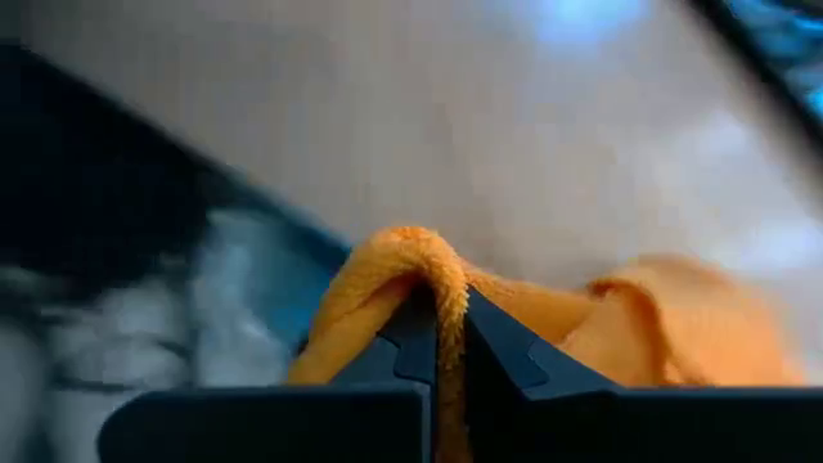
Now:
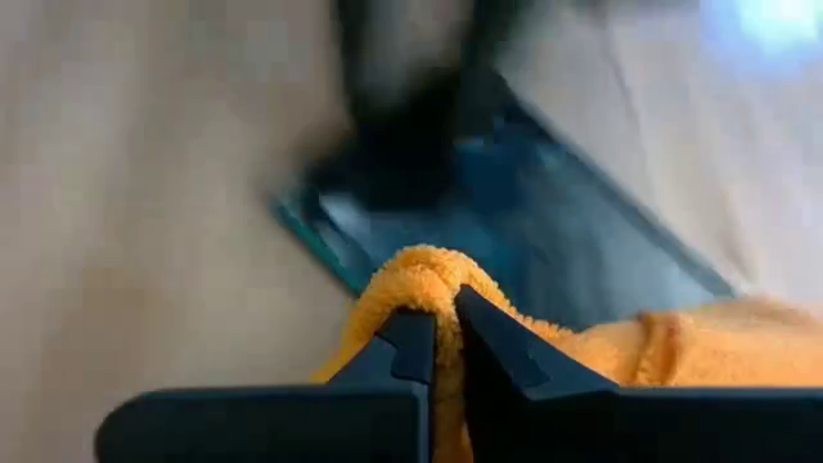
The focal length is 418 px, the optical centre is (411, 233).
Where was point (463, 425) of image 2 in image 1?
on the gripper
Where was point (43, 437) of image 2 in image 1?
out of view
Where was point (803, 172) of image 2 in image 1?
[617, 122]
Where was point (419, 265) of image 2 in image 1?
moved
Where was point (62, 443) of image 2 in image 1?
out of view
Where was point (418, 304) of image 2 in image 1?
moved
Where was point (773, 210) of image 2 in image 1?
[591, 170]
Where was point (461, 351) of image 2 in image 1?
on the gripper
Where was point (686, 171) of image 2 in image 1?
[479, 138]
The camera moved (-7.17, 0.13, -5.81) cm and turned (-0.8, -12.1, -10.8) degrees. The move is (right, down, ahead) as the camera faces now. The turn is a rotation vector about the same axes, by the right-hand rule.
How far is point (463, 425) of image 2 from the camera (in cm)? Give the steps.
In image 1: it moves with the camera, so can't triangulate
Depth ≈ 8.5 cm
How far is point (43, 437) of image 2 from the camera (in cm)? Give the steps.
In image 1: out of view, so can't triangulate
Depth ≈ 10.5 cm
